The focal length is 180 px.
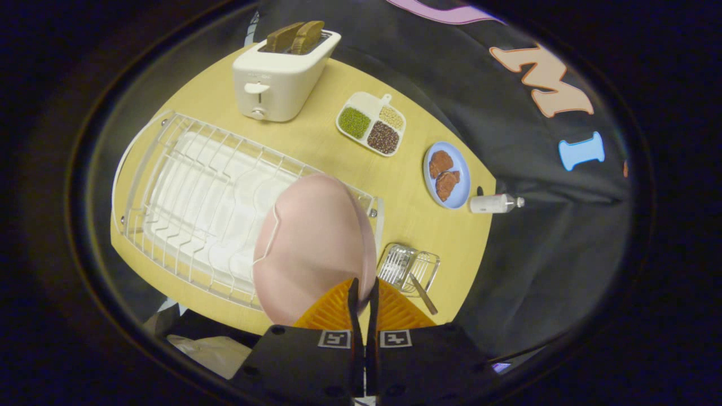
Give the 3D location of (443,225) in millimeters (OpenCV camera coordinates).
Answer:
(219, 47, 483)

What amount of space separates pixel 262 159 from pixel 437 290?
60.9 centimetres

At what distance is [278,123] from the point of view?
0.30 meters

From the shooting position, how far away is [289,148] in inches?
12.54

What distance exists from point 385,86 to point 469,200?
47.7 centimetres

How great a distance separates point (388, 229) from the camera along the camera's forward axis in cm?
41.1

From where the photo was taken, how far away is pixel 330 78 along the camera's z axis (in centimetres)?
33.9

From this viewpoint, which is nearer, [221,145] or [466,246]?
[221,145]

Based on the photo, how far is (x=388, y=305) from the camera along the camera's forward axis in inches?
3.92

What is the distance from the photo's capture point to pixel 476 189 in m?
0.56

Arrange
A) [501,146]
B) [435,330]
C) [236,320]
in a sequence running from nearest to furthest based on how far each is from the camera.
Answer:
1. [435,330]
2. [236,320]
3. [501,146]

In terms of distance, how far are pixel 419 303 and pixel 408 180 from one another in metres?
0.40

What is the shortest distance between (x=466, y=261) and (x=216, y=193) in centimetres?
72.5

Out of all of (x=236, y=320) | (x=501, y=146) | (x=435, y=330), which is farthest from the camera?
(x=501, y=146)

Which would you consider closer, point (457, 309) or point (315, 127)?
point (315, 127)

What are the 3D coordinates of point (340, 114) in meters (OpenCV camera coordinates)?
(-0.050, -0.234, 0.341)

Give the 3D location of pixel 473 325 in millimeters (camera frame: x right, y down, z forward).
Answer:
(573, 695, 649)

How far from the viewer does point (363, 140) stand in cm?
36.5

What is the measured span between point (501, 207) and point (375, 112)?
0.45m

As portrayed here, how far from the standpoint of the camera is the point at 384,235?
0.41 metres

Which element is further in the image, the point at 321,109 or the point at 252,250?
the point at 321,109

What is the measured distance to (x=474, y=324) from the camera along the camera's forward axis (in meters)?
0.65

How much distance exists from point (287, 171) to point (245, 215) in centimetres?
11.9
